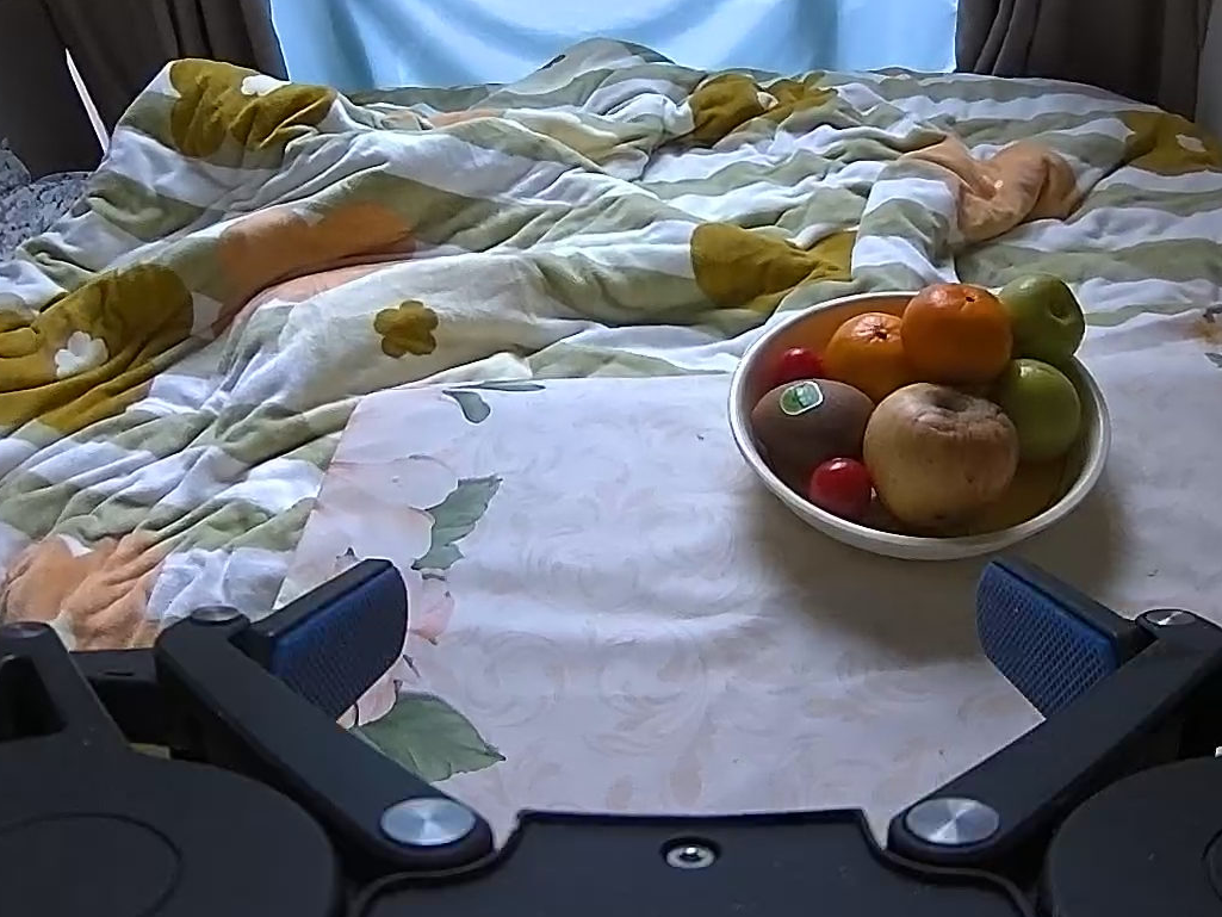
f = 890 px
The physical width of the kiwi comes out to 5.7 cm.
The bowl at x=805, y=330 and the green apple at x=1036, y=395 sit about 14.3 cm from each other.
